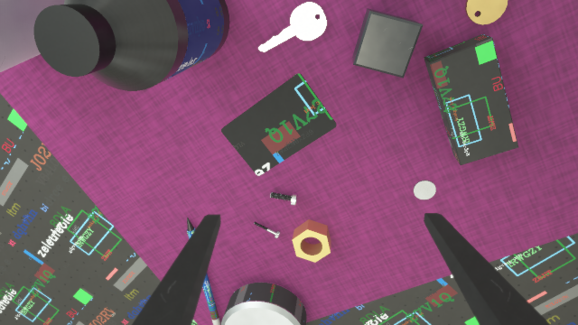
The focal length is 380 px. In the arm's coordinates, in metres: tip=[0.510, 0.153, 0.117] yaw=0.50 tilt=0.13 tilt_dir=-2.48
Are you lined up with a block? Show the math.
Block: at (386, 42)
Going straight down, the gripper lands at: (335, 89)
Offset right in the image ≈ 0.032 m
Offset up in the image ≈ 0.040 m
Image right, in the arm's axes = (cos(yaw), sin(yaw)) = (cos(0.50), sin(0.50)) = (0.878, 0.479)
Image up, in the arm's axes = (-sin(yaw), cos(yaw)) = (-0.479, 0.878)
Move = offset right * image right + offset up * image up = 0.032 * (0.878, 0.479) + 0.040 * (-0.479, 0.878) = (0.009, 0.050) m
New position = tip + move = (0.510, 0.153) + (0.009, 0.050) = (0.519, 0.203) m
Length of the move = sqrt(0.009^2 + 0.050^2) = 0.051 m
Lined up (within 0.02 m)? 0.051 >= 0.02, so no
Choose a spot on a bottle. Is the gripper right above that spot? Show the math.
Bottle: at (130, 38)
Going straight down, the gripper lands at: (335, 89)
Offset right in the image ≈ -0.097 m
Offset up in the image ≈ 0.052 m
Image right, in the arm's axes = (cos(yaw), sin(yaw)) = (cos(0.50), sin(0.50)) = (0.878, 0.479)
Image up, in the arm's axes = (-sin(yaw), cos(yaw)) = (-0.479, 0.878)
Move = offset right * image right + offset up * image up = -0.097 * (0.878, 0.479) + 0.052 * (-0.479, 0.878) = (-0.110, -0.001) m
New position = tip + move = (0.510, 0.153) + (-0.110, -0.001) = (0.400, 0.152) m
Length of the move = sqrt((-0.110)^2 + (-0.001)^2) = 0.110 m
Lined up (within 0.02 m)? 0.110 >= 0.02, so no
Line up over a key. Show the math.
Key: at (301, 25)
Going straight down, the gripper lands at: (335, 89)
Offset right in the image ≈ -0.027 m
Offset up in the image ≈ 0.048 m
Image right, in the arm's axes = (cos(yaw), sin(yaw)) = (cos(0.50), sin(0.50)) = (0.878, 0.479)
Image up, in the arm's axes = (-sin(yaw), cos(yaw)) = (-0.479, 0.878)
Move = offset right * image right + offset up * image up = -0.027 * (0.878, 0.479) + 0.048 * (-0.479, 0.878) = (-0.047, 0.029) m
New position = tip + move = (0.510, 0.153) + (-0.047, 0.029) = (0.463, 0.182) m
Length of the move = sqrt((-0.047)^2 + 0.029^2) = 0.055 m
Lined up before the move (within 0.02 m)? 0.055 >= 0.02, so no
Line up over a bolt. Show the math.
Bolt: at (284, 197)
Going straight down, the gripper lands at: (335, 89)
Offset right in the image ≈ -0.041 m
Offset up in the image ≈ -0.097 m
Image right, in the arm's axes = (cos(yaw), sin(yaw)) = (cos(0.50), sin(0.50)) = (0.878, 0.479)
Image up, in the arm's axes = (-sin(yaw), cos(yaw)) = (-0.479, 0.878)
Move = offset right * image right + offset up * image up = -0.041 * (0.878, 0.479) + (-0.097) * (-0.479, 0.878) = (0.010, -0.105) m
New position = tip + move = (0.510, 0.153) + (0.010, -0.105) = (0.520, 0.048) m
Length of the move = sqrt(0.010^2 + (-0.105)^2) = 0.105 m
Lined up before the move (within 0.02 m)? 0.105 >= 0.02, so no
